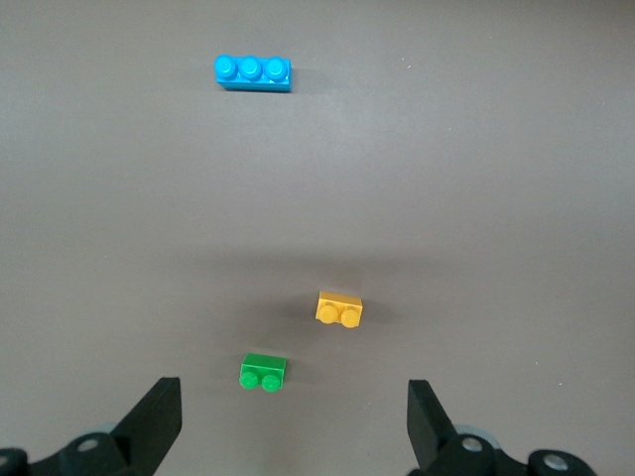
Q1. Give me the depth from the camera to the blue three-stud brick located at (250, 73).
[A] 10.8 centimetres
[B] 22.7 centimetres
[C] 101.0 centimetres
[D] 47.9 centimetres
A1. [D] 47.9 centimetres

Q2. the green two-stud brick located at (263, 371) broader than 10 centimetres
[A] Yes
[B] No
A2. [B] No

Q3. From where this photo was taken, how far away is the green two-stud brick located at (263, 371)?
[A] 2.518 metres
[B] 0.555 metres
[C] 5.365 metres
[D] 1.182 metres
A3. [B] 0.555 metres

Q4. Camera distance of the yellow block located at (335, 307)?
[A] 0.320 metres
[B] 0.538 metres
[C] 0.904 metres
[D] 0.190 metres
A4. [B] 0.538 metres

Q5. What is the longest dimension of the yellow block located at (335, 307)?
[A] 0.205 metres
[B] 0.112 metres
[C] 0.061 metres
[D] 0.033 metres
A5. [C] 0.061 metres

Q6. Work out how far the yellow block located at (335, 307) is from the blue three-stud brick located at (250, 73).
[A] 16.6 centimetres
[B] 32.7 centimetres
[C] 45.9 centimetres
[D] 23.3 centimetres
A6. [B] 32.7 centimetres

